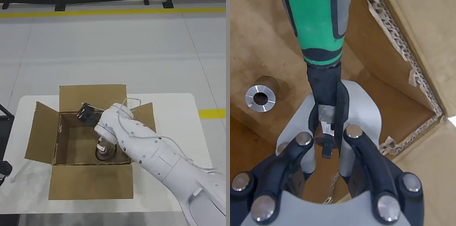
When you look at this photo, can you tell me which of the two, the spot at [416, 122] or the spot at [278, 15], is positioned farther away from the camera that took it? Answer in a sentence.
The spot at [278, 15] is deeper.

When you look at this photo, can you tell me which of the two, the spot at [395, 12] or the metal cylinder located at [262, 98], is positioned farther away from the camera that took it? Answer in a sentence.
The metal cylinder located at [262, 98] is deeper.

When you look at this photo, can you tell me which of the two, the spot at [265, 88] or the spot at [364, 178], is positioned farther away from the camera that took it? Answer in a sentence.
The spot at [265, 88] is deeper.

When you look at this photo, can you tell me which of the two, the spot at [383, 164] or the spot at [245, 7], is positioned farther away from the camera that took it? Answer in a sentence.
The spot at [245, 7] is deeper.

I'd like to know the distance between the metal cylinder located at [262, 98] and the spot at [383, 164]. I need it in centimeters. Tell me briefly.
Around 21.4 cm, point to point.

Between the spot at [395, 12] and the spot at [278, 15], how far is it, in centimeters? Tell me briefly.
Around 18.5 cm.

